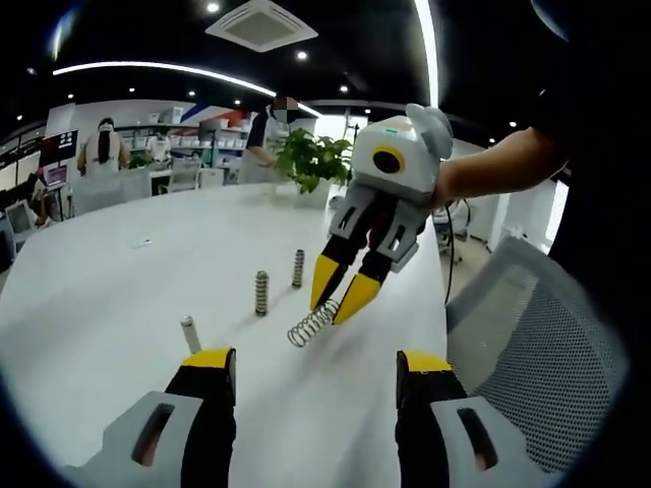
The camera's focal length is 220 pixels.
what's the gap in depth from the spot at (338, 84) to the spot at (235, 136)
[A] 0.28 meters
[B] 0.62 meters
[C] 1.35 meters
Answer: [B] 0.62 meters
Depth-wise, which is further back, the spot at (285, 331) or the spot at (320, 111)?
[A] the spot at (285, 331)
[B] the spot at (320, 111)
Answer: [B] the spot at (320, 111)
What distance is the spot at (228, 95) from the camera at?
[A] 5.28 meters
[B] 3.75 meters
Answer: [B] 3.75 meters
